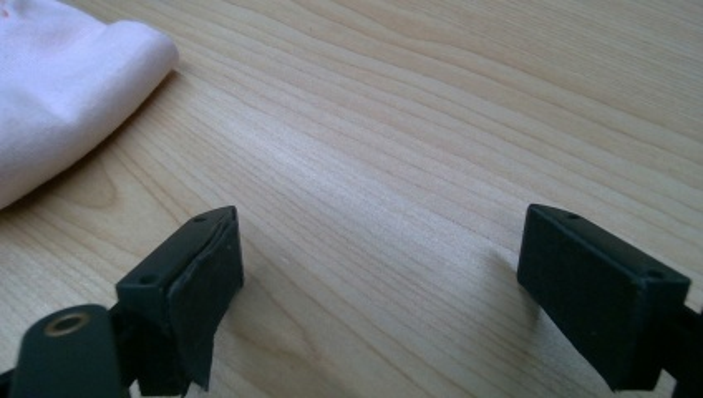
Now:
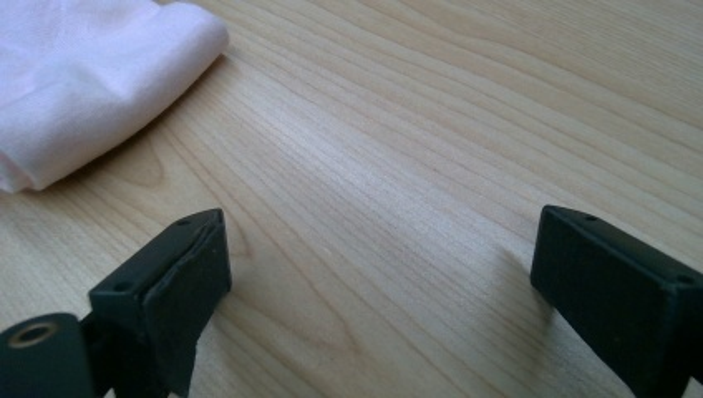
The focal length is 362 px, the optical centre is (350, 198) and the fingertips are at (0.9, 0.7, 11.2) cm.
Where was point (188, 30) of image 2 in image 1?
[134, 48]
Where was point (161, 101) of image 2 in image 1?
[110, 121]
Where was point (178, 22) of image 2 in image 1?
[123, 40]
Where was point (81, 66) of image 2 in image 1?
[21, 90]
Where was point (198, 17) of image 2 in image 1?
[144, 34]
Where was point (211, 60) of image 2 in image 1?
[161, 77]
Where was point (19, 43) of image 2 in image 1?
out of view
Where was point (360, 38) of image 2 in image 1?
[312, 47]
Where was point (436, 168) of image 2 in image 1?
[390, 170]
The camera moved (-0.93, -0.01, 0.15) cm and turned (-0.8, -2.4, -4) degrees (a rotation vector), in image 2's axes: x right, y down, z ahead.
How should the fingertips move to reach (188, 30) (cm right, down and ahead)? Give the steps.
Same point in image 1: (134, 48)
Lens distortion: small
With the camera's turn undone = (134, 48) rotated by (0.8, 2.4, 4) degrees = (164, 32)
Disparity in x = 164 − 188 = -24 px
Pixels from centre = 164 − 350 = -186 px
Depth = (focal length × move right − pixels from centre × move ahead) / disparity = (362 × (-0.93) − (-186) × 0.15) / (-24) = (-336.66 − (-27.9)) / (-24) = -308.76 / (-24) = 12.9 cm
Right of the camera ≈ -5.9 cm
Down from the camera ≈ -6.1 cm
Offset = (right, down, depth) − fingertips = (-5.9, -6.1, 12.9) − (0.9, 0.7, 11.2) = (-6.8, -6.8, 1.7) cm
Would closing now pinch that exact spot? no
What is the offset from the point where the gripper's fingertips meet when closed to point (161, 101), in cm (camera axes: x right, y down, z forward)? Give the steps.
Same point in image 1: (110, 121)
Lens distortion: small
With the camera's turn undone = (110, 121) rotated by (0.8, 2.4, 4) degrees = (136, 102)
Disparity in x = 136 − 161 = -25 px
Pixels from centre = 136 − 350 = -214 px
Depth = (focal length × move right − pixels from centre × move ahead) / disparity = (362 × (-0.93) − (-214) × 0.15) / (-25) = (-336.66 − (-32.1)) / (-25) = -304.56 / (-25) = 12.2 cm
Right of the camera = (x − centre x) × depth / focal length = (161 − 350) × 12.2 / 362 = -6.4 cm
Down from the camera = (y − centre y) × depth / focal length = (101 − 198) × 12.2 / 362 = -3.3 cm
Offset = (right, down, depth) − fingertips = (-6.4, -3.3, 12.2) − (0.9, 0.7, 11.2) = (-7.3, -4.0, 1.0) cm
Would closing now pinch that exact spot? no
